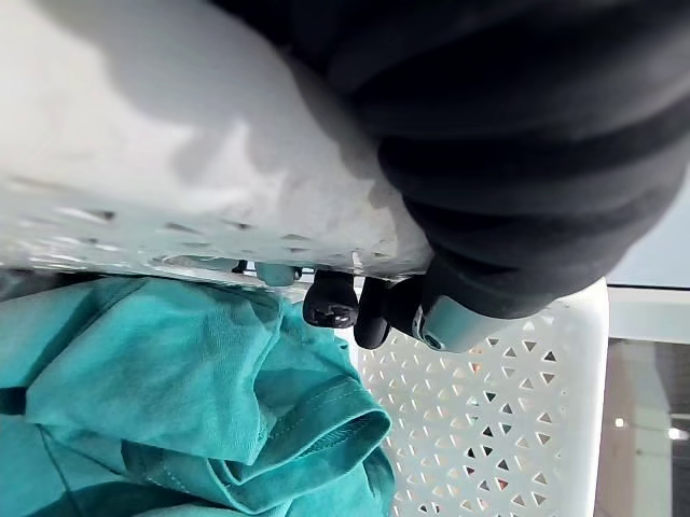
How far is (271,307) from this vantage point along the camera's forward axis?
0.522ft

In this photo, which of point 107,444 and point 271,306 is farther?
point 271,306

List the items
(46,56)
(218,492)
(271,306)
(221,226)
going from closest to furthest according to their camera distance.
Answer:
(46,56) → (221,226) → (218,492) → (271,306)

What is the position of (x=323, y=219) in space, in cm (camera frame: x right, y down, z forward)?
(-0.6, -1.0, 6.6)

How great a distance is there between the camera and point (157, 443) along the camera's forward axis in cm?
11.2

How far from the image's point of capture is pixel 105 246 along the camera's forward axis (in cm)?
7.9

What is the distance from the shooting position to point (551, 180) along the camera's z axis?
4.4cm

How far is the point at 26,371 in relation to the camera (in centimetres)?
11.2

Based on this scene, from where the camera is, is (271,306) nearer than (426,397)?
Yes

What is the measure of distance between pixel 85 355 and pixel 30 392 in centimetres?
1.8

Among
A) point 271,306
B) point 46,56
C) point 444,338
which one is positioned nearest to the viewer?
point 46,56

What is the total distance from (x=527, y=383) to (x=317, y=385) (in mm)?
102

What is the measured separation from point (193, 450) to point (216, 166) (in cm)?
10.8

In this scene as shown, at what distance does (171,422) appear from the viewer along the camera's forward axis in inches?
4.50

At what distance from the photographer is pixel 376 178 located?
0.203 feet

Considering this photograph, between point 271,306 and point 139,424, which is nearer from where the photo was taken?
point 139,424

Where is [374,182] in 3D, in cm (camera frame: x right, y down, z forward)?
(0.4, -1.7, 6.3)

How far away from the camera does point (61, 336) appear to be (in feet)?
0.401

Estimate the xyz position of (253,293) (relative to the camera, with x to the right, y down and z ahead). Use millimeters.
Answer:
(-49, 12, 160)

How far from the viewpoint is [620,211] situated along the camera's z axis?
0.161 ft

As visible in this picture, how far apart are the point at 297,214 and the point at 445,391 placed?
169 mm

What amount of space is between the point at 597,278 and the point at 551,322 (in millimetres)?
102

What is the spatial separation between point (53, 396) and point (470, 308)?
0.135 meters
